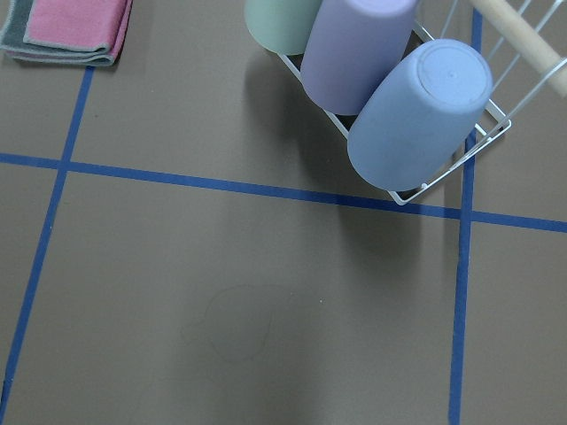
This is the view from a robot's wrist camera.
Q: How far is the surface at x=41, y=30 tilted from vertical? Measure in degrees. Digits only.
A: 87
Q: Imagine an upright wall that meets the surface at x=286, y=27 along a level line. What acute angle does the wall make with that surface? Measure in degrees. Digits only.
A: 12
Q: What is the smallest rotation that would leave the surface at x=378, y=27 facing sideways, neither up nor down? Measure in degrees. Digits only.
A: 24
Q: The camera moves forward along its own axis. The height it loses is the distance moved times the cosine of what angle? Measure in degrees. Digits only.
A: 12
